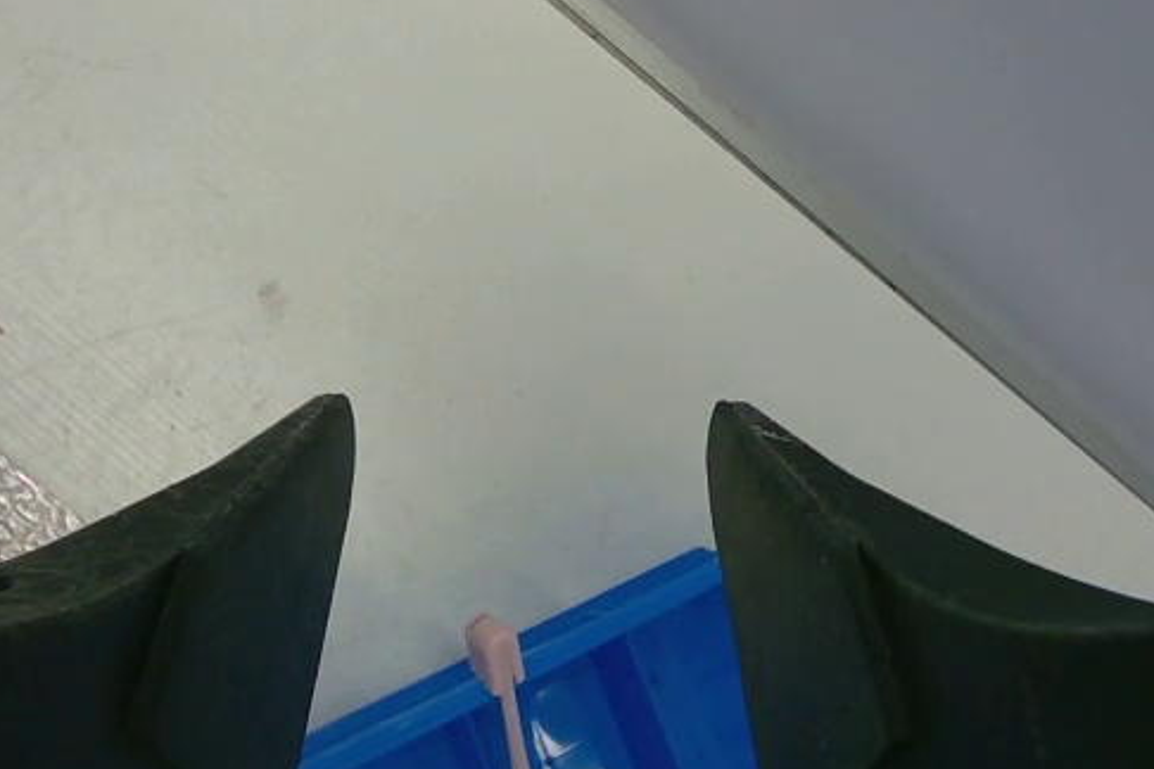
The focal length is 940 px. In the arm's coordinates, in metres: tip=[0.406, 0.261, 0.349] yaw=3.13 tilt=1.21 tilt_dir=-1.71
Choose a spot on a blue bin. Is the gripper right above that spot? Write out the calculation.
Blue bin: at (632, 706)
Going straight down, the gripper lands at: (321, 547)
Gap right in the image ≈ 0.158 m
Gap up in the image ≈ -0.075 m
Image right, in the arm's axes = (cos(yaw), sin(yaw)) = (cos(3.13), sin(3.13)) = (-1.000, 0.012)
Image up, in the arm's axes = (-sin(yaw), cos(yaw)) = (-0.012, -1.000)
Move = gap right × image right + gap up × image up = 0.158 × (-1.000, 0.012) + (-0.075) × (-0.012, -1.000) = (-0.157, 0.077) m
Goal = tip + move = (0.406, 0.261) + (-0.157, 0.077) = (0.249, 0.338) m
Distance to move = √((-0.157)² + 0.077²) = 0.175 m
Lined up (within 0.02 m)? 0.175 ≥ 0.02, so no
